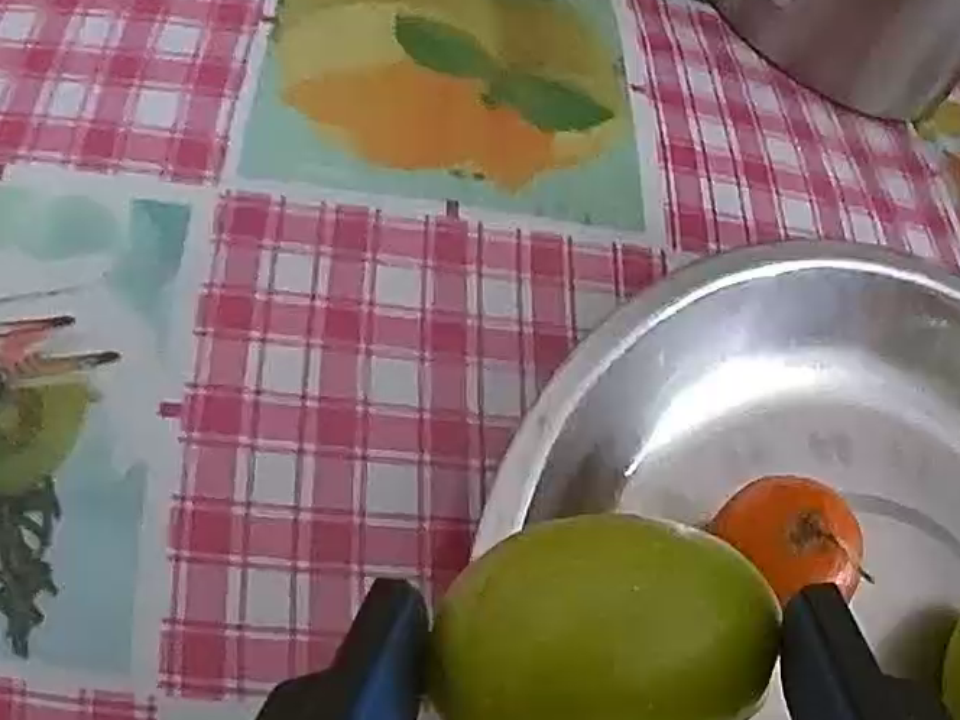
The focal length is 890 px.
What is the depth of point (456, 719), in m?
0.104
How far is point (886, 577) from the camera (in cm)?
22.7
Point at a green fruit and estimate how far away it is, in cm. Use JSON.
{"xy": [597, 649], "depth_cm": 10.1}
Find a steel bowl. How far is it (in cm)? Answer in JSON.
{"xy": [863, 369], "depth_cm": 24.7}
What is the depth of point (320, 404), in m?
0.193
